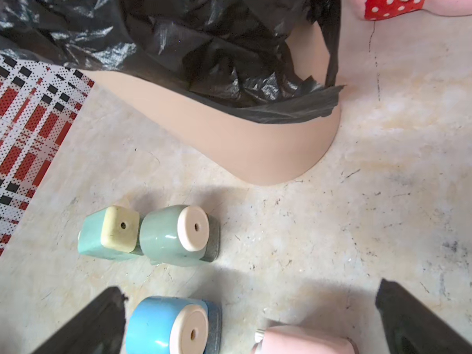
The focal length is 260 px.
* **the black bag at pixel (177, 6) offset from the gripper tips along pointing direction:** 9.8 centimetres
* **shift to point the jaws at the black bag:** left: 4.0 centimetres / up: 9.2 centimetres
